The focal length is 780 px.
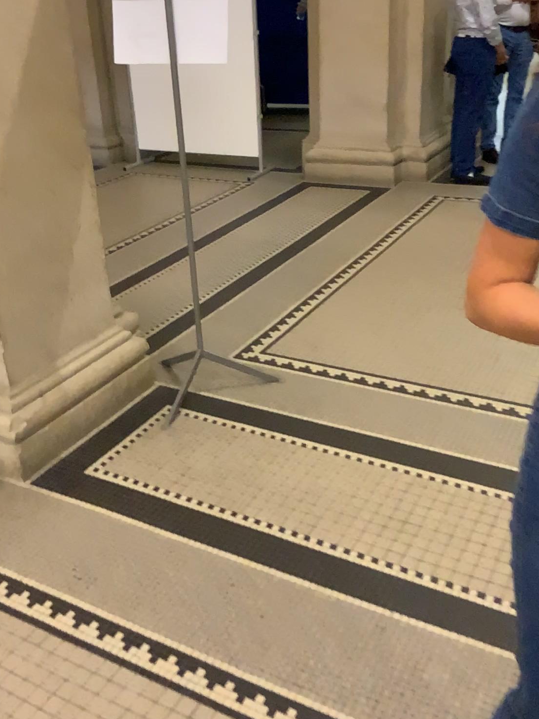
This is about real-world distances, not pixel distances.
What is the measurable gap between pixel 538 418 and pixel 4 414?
1.90 m

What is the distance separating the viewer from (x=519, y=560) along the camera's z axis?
1.03 m

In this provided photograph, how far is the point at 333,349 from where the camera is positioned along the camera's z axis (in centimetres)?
330

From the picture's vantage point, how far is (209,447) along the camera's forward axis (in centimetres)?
269

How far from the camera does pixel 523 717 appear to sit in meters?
1.11

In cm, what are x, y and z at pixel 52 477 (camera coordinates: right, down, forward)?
(-71, 39, 256)

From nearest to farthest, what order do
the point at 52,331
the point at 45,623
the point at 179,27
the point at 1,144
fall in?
the point at 45,623, the point at 1,144, the point at 179,27, the point at 52,331

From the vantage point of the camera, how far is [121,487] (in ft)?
8.16

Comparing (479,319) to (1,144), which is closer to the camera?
(479,319)

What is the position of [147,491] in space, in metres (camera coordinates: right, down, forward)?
(-0.39, 0.42, 2.46)

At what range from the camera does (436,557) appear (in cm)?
213

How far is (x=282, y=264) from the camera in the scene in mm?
4239

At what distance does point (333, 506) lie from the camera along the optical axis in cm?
236

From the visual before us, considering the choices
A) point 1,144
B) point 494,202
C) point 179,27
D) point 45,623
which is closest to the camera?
point 494,202

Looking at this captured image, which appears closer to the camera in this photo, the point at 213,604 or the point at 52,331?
the point at 213,604

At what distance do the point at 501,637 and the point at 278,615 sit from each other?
20.8 inches

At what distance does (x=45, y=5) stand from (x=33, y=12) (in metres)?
0.05

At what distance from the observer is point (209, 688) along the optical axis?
1.77 metres

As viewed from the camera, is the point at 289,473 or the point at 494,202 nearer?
the point at 494,202

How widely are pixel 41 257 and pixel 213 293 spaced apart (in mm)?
1444

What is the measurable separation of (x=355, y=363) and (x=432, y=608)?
1.35 m

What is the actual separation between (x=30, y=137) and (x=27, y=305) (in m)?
0.53

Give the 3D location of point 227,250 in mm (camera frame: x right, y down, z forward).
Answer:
(-241, -627, 4476)
